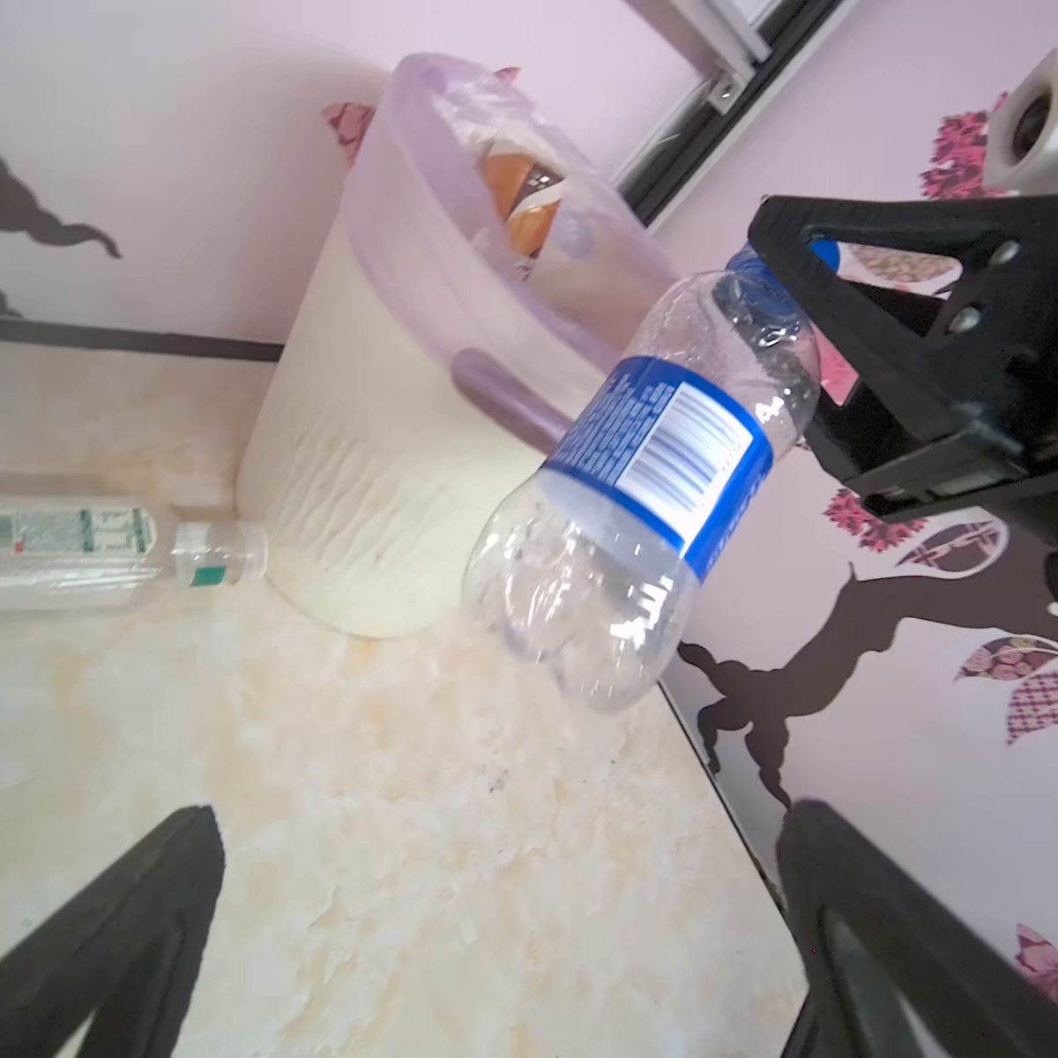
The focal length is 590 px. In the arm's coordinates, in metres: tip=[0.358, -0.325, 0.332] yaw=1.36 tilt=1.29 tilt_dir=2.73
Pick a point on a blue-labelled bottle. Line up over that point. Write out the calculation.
Blue-labelled bottle: pixel (601, 541)
Spot straight below the gripper: (113, 1024)
Gap right in the image: about 0.032 m
Gap up in the image: about 0.072 m
Image right, in the arm's axes = (cos(yaw), sin(yaw)) = (cos(1.36), sin(1.36)) = (0.209, 0.978)
Image up, in the arm's axes = (-sin(yaw), cos(yaw)) = (-0.978, 0.209)
Move = gap right * image right + gap up * image up = 0.032 * (0.209, 0.978) + 0.072 * (-0.978, 0.209) = (-0.064, 0.046) m
Target = tip + move = (0.358, -0.325) + (-0.064, 0.046) = (0.294, -0.279) m
Distance to move = sqrt((-0.064)^2 + 0.046^2) = 0.079 m
Lined up to begin with (within 0.02 m)? 0.079 >= 0.02, so no
